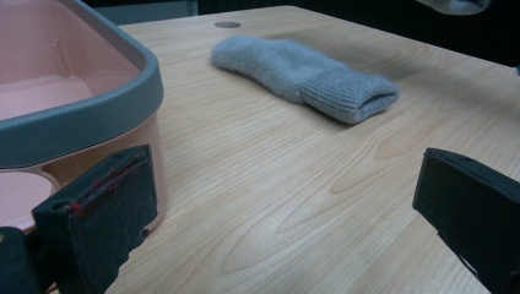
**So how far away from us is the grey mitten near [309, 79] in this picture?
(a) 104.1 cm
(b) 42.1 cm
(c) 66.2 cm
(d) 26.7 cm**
d

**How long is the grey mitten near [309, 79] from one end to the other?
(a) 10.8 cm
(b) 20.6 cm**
b

